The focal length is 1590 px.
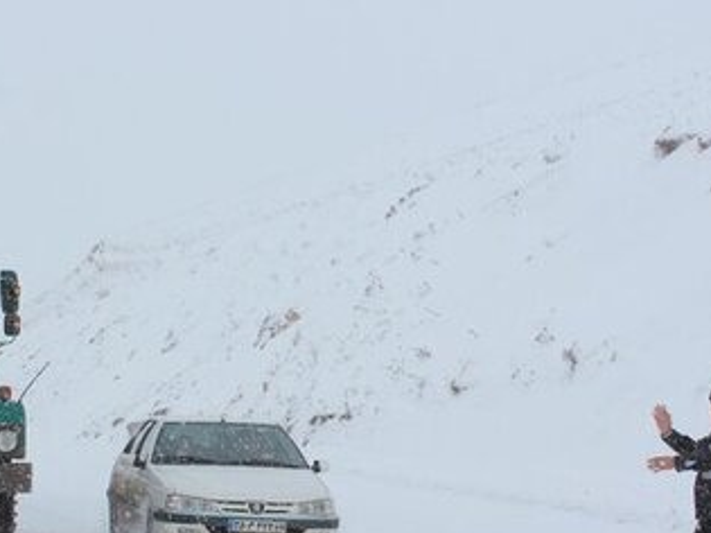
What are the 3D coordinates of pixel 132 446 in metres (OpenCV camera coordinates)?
(-2.43, 1.95, 17.11)

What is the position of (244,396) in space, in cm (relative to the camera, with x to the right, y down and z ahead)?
(-248, 292, 3560)

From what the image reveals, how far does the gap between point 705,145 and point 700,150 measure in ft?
0.41

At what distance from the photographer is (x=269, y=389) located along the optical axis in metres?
34.8

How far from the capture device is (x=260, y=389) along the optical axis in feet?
116

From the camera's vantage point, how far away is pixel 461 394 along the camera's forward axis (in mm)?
27903

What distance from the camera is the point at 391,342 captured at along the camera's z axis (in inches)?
1277

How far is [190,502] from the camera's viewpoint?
1421 centimetres

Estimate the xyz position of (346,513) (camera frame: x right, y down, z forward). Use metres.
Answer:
(-0.11, 3.16, 20.28)

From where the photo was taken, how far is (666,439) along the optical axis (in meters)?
10.1

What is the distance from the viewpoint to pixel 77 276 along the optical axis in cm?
6204

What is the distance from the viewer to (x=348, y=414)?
30242 mm

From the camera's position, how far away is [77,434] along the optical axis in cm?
4151

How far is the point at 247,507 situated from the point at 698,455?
522cm
